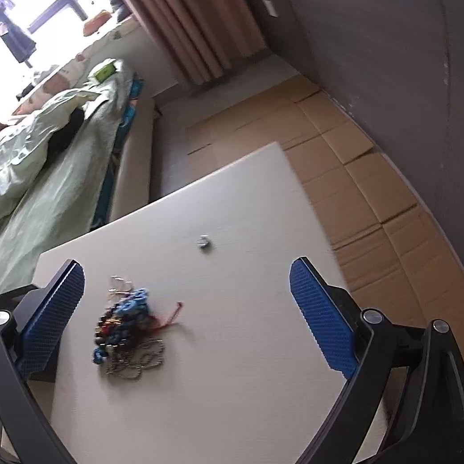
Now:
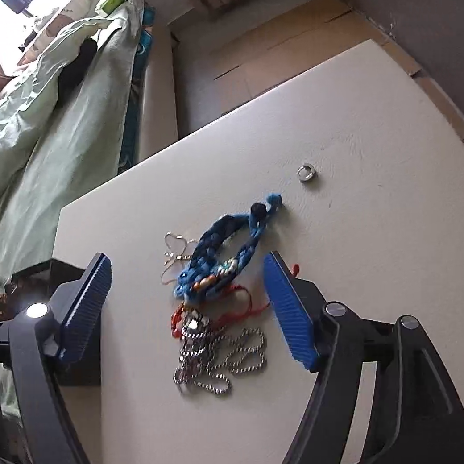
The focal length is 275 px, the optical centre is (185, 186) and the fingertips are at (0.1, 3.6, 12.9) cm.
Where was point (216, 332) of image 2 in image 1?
[133, 339]
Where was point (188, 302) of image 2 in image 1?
[113, 320]
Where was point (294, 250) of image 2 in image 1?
[183, 293]
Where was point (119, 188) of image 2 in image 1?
[86, 243]
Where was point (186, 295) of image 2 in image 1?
[114, 316]
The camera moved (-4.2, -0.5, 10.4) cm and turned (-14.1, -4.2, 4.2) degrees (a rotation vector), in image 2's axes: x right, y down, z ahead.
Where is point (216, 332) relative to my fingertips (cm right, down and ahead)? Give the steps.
Match in image 1: (133, 339)
Lens distortion: too large to triangulate
Estimated depth ≈ 16.2 cm
Right of the camera ≈ 2.0 cm
Down from the camera ≈ 9.6 cm
Offset = (right, down, depth) - fingertips = (2.0, 9.6, 16.2) - (0.1, 3.6, 12.9) = (1.9, 6.0, 3.3) cm
Would the fingertips close on that exact spot? no
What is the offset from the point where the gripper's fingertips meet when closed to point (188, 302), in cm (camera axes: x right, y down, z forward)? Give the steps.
Match in image 1: (113, 320)
Lens distortion: too large to triangulate
Estimated depth ≈ 16.9 cm
Right of the camera ≈ 0.2 cm
Down from the camera ≈ 7.6 cm
Offset = (right, down, depth) - fingertips = (0.2, 7.6, 16.9) - (0.1, 3.6, 12.9) = (0.1, 4.0, 4.0) cm
Would the fingertips close on that exact spot? no
